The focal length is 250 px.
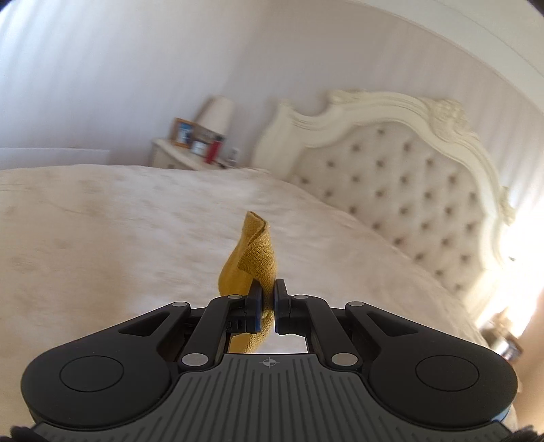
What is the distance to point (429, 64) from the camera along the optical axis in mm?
952

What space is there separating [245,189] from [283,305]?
965 millimetres

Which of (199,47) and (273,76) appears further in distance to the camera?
(273,76)

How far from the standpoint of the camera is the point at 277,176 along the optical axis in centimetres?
144.2

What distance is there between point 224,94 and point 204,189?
1.089m

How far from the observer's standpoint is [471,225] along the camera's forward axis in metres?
1.012

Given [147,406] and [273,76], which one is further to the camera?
[273,76]

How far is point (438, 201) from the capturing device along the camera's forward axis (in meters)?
1.083

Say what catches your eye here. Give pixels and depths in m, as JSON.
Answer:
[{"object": "bedspread", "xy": [102, 238], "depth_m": 0.422}]

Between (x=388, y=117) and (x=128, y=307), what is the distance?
1.355m

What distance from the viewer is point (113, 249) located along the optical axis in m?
0.416

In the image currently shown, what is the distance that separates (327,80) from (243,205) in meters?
0.955

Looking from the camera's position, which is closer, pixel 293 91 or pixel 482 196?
pixel 482 196

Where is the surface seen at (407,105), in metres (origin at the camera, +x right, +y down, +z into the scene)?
(0.725, -0.642, 1.074)

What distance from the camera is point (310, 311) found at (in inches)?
3.55

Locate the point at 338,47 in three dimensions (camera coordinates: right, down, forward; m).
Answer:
(0.414, -1.085, 1.196)

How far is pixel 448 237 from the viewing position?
107.8cm

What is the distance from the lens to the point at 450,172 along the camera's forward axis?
1.030m
